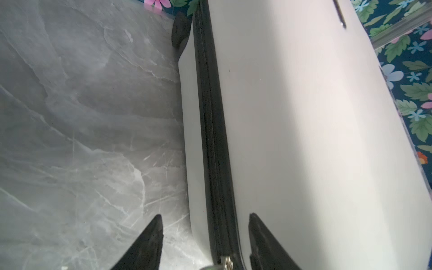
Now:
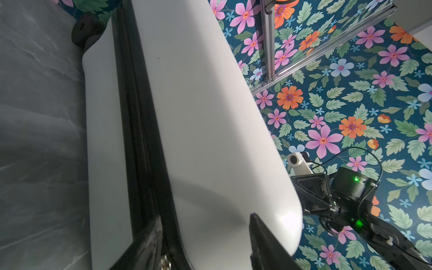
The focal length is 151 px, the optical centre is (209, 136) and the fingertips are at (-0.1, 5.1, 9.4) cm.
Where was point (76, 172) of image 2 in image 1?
[181, 158]
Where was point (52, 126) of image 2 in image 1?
[166, 125]
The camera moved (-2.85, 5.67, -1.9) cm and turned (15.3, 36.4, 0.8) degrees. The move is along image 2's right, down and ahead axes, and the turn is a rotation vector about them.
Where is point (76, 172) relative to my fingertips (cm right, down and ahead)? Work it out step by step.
Match in image 1: (181, 158)
Lens distortion: small
Without the rotation = (181, 158) rotated by (-15.3, -36.4, -0.8) degrees = (36, 227)
Shift in y = 227 − 172 = 55 px
Pixels from centre = 227 − 136 = 91 px
Depth = (focal length × move down − pixels from centre × move ahead) ÷ shift = (151 × 5.67 − 91 × (-1.9)) ÷ 55 = (856.17 − (-172.9)) ÷ 55 = 1029.07 ÷ 55 = 18.7 cm
Right of the camera ≈ -16.4 cm
Down from the camera ≈ 4.1 cm
Offset = (right, down, depth) − fingertips = (-16.4, 4.1, 18.7) − (-0.1, 5.1, 9.4) = (-16.3, -1.0, 9.3) cm
Would closing now pinch that exact spot? no
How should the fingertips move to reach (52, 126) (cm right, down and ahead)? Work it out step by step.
Match in image 1: (166, 125)
Lens distortion: small
Without the rotation = (166, 125) rotated by (-15.3, -36.4, -0.8) degrees = (10, 175)
Shift in y = 175 − 126 = 49 px
Pixels from centre = 175 − 136 = 39 px
Depth = (focal length × move down − pixels from centre × move ahead) ÷ shift = (151 × 5.67 − 39 × (-1.9)) ÷ 49 = (856.17 − (-74.1)) ÷ 49 = 930.27 ÷ 49 = 19.0 cm
Right of the camera = (x − centre x) × depth ÷ focal length = (52 − 209) × 19.0 ÷ 151 = -19.8 cm
Down from the camera = (y − centre y) × depth ÷ focal length = (126 − 136) × 19.0 ÷ 151 = -1.3 cm
Offset = (right, down, depth) − fingertips = (-19.8, -1.3, 19.0) − (-0.1, 5.1, 9.4) = (-19.7, -6.4, 9.6) cm
Would closing now pinch that exact spot? no
